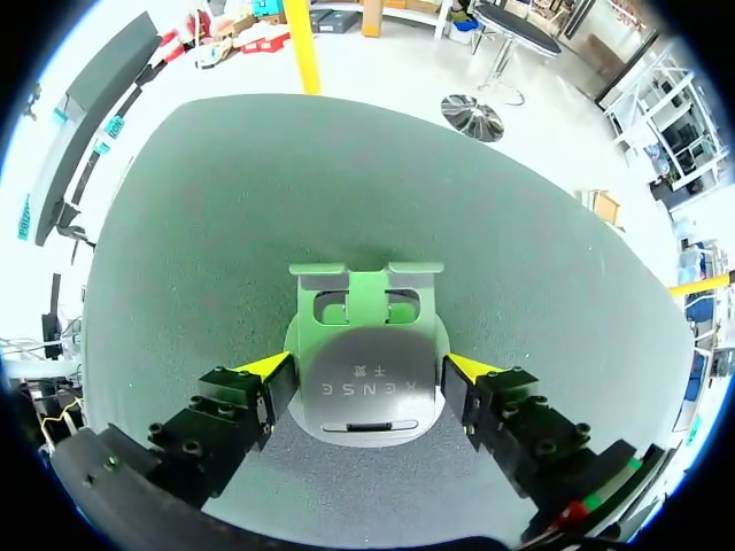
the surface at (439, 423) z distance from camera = 11cm
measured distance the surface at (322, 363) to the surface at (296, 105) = 16cm
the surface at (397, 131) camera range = 13cm
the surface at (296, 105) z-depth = 14cm
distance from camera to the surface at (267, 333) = 11cm
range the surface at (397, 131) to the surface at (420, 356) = 13cm
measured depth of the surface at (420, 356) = 10cm
